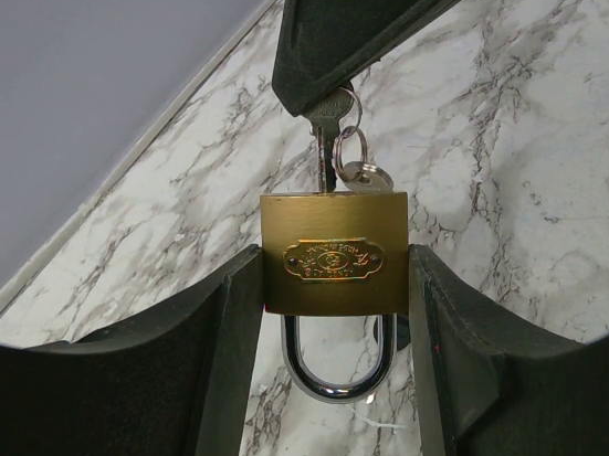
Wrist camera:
- I'm curious, is the rectangular brass padlock wider than 11cm?
- No.
- Is the key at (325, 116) down or up from the rectangular brass padlock, going by the image?
- Up.
